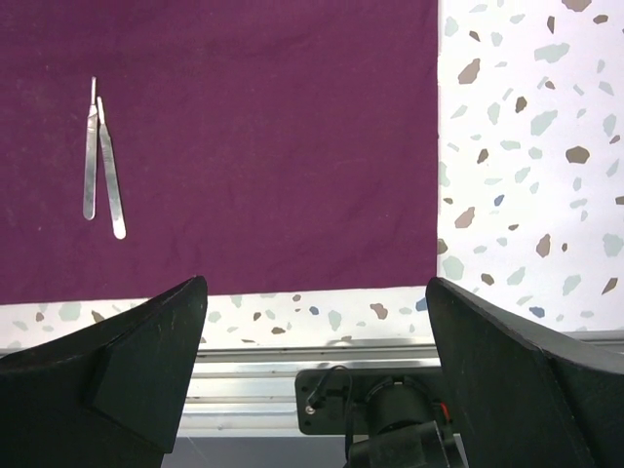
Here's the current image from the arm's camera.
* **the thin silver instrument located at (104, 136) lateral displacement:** left: 19 cm
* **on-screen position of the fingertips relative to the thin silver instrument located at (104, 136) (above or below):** below
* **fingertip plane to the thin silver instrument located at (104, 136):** 20 cm
